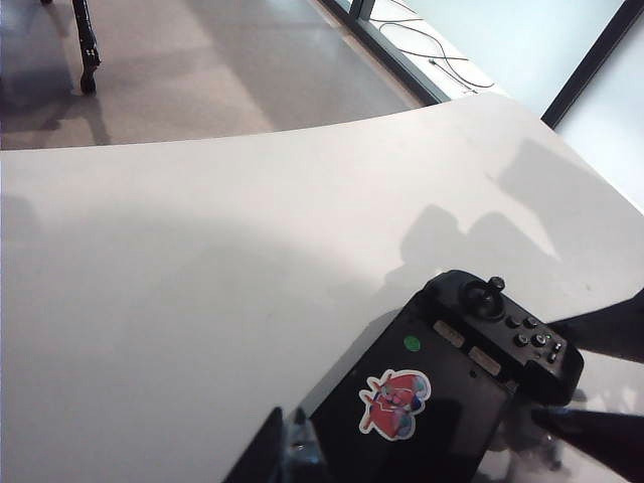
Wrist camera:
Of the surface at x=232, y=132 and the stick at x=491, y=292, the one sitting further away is the surface at x=232, y=132.
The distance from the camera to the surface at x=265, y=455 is 3.2in.
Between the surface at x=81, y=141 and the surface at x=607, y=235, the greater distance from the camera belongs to the surface at x=81, y=141.
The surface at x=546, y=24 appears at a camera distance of 58.4in.
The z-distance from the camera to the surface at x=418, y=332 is 11.1in.
